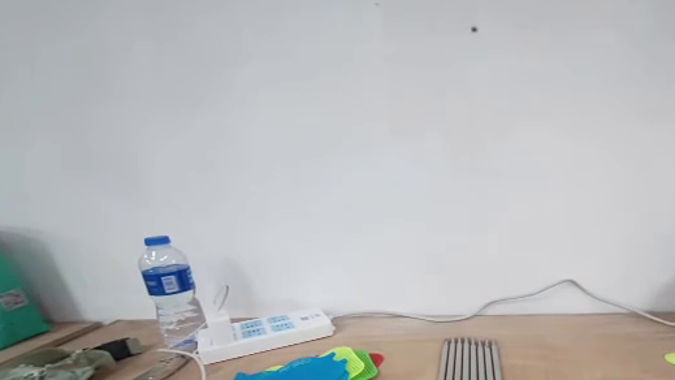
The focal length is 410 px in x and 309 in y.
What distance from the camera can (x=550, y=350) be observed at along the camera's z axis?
19.49 inches

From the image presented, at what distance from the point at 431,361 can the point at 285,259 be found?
351 millimetres

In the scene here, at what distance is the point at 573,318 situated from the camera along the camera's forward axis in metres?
0.59

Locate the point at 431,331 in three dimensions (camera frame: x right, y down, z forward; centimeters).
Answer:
(14.8, 29.9, 61.8)

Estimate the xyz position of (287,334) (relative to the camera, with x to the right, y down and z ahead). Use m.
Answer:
(-0.080, 0.301, 0.654)

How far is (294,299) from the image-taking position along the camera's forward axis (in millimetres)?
767

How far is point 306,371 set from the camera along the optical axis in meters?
0.52

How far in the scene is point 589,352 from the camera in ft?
1.56

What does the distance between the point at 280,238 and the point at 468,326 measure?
375 mm

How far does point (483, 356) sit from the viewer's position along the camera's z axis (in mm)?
509

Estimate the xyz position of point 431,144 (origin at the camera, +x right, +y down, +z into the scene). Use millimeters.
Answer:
(148, -93, 652)

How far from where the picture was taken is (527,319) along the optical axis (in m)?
0.61

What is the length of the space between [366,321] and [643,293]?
1.585ft

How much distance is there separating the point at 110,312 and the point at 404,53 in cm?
83.7

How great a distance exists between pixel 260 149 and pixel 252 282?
31.1 centimetres

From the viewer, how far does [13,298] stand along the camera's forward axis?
0.85m

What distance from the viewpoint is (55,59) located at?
30.75 inches
